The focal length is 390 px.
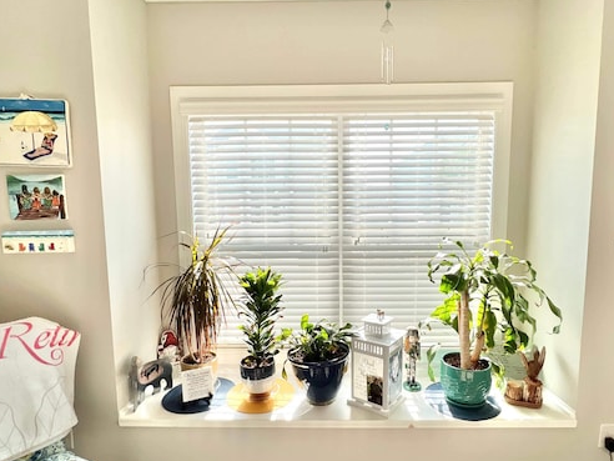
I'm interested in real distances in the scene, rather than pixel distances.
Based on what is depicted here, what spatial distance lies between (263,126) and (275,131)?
67 mm

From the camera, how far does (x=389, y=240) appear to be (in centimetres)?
215

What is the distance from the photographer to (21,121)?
161 cm

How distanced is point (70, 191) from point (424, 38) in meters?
1.82

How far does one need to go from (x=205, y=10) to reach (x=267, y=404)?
1994 millimetres

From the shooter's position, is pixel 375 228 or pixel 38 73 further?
pixel 375 228

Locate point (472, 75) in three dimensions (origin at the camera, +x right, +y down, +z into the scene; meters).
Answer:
(0.87, -0.80, 2.03)

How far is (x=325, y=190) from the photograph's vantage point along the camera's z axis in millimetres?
2166

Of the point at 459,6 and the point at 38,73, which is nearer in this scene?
the point at 38,73

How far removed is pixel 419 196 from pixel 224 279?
46.9 inches

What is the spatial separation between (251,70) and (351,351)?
1.52 m

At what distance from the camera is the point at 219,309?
1958 millimetres

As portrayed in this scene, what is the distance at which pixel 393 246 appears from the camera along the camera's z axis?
215 cm

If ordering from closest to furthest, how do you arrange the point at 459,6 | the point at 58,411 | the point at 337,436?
the point at 58,411, the point at 337,436, the point at 459,6

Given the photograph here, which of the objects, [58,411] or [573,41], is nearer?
[58,411]

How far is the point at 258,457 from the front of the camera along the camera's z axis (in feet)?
5.67

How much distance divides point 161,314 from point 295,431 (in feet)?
3.29

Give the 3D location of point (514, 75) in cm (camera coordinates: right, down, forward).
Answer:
(109, -81, 202)

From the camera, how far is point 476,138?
6.83 ft

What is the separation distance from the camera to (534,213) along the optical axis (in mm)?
1990

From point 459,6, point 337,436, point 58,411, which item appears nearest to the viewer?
point 58,411

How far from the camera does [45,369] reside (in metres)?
1.44

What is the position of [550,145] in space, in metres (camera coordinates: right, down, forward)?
(1.20, -0.41, 1.86)
